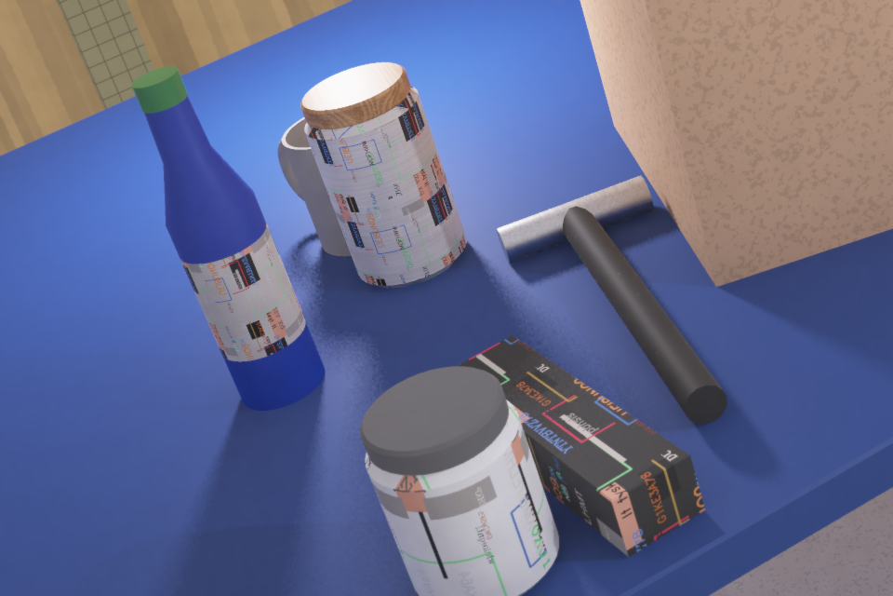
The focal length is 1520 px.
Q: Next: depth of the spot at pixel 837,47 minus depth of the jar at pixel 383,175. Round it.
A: -15 cm.
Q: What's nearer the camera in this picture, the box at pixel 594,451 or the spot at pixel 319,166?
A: The box at pixel 594,451.
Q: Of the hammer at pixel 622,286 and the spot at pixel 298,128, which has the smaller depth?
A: The hammer at pixel 622,286.
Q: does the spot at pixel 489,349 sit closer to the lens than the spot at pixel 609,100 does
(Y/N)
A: Y.
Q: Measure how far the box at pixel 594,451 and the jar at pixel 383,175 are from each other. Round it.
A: 33 cm.
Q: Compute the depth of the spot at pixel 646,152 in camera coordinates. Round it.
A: 109 cm.
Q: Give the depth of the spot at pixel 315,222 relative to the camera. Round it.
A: 118 cm.
